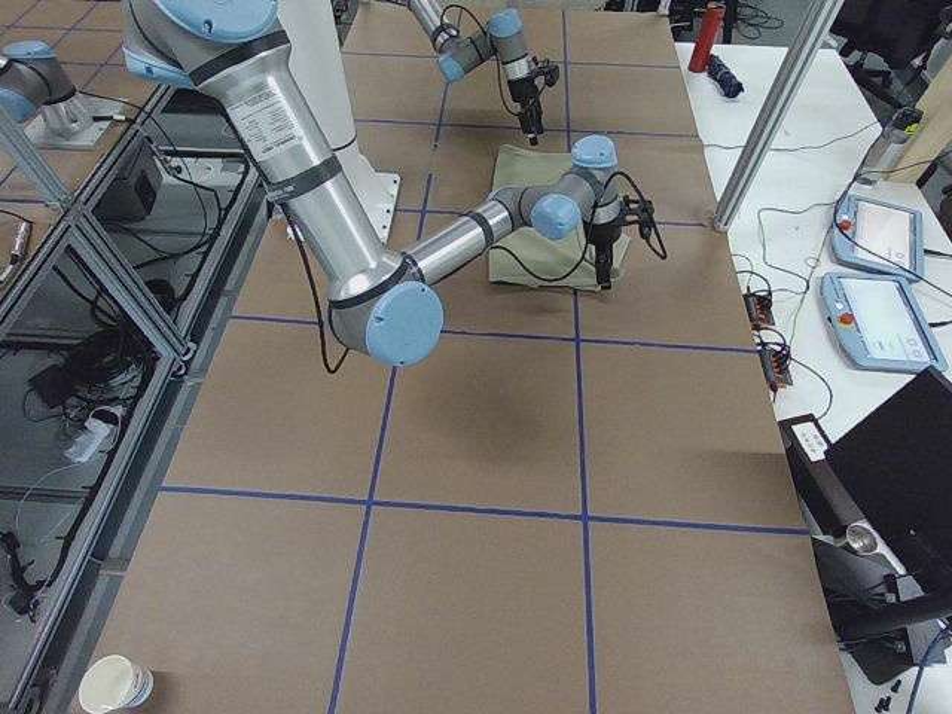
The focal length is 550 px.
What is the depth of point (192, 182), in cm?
262.7
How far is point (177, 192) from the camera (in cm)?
260.9
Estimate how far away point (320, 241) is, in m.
0.68
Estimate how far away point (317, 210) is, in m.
0.66
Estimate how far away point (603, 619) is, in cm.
90.9
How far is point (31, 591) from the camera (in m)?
1.59
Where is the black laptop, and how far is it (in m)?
(894, 464), 0.875 m
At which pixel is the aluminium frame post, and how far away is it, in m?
(818, 23), 1.012 m
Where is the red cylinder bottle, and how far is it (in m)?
(710, 23), 1.954 m
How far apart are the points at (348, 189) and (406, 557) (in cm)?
62.9
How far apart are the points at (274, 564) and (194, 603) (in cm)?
13.7
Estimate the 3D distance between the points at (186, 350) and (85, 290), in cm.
51.4
